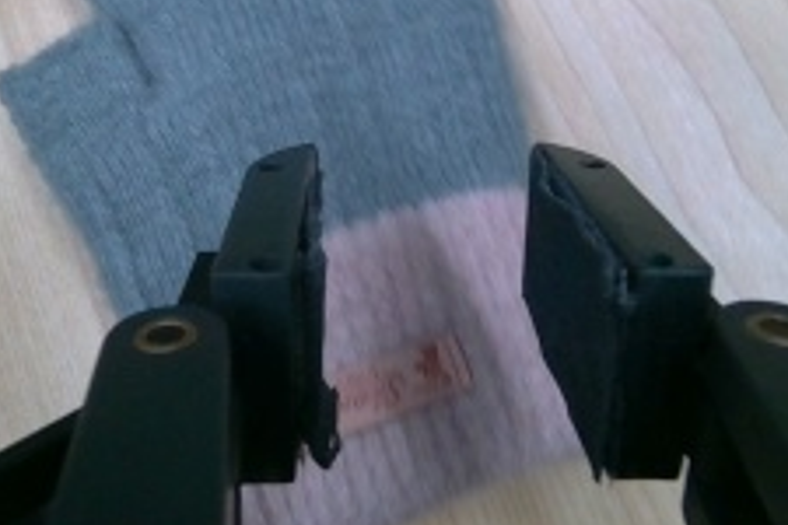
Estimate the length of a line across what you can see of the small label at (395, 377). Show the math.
Real span ≈ 1.0 cm
Edges: (387, 356), (408, 411)
Span in the image = √((408 − 387)² + (411 − 356)²) = 59 px
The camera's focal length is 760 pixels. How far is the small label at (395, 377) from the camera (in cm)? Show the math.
Depth = focal length × real span / span in the image = 760 × 1.0 / 59 = 12.9 cm
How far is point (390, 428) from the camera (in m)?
0.130
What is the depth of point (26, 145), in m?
0.160
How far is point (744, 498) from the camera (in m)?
0.066
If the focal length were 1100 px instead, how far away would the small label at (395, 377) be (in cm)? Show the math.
Depth = focal length × real span / span in the image = 1100 × 1.0 / 59 = 18.6 cm
